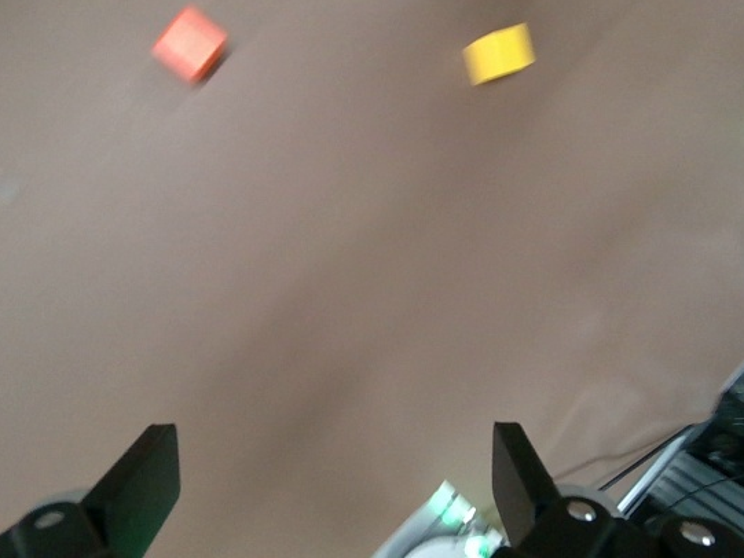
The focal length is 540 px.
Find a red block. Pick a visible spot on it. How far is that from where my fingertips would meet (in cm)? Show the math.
Where the fingertips would meet: at (336, 435), depth ≈ 16.4 cm
Red block: at (190, 46), depth ≈ 55.3 cm
Ahead = object depth − fingertip depth = 55.3 − 16.4 = 38.9 cm
Right of the fingertips ≈ -17.7 cm
Down from the fingertips ≈ -25.8 cm
Straight-line distance = √(ahead² + right² + down²) = √(38.9² + (-17.7)² + (-25.8)²) = 49.9 cm
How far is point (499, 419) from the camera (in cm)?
75.4
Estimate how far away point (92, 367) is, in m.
0.596
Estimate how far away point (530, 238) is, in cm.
73.7
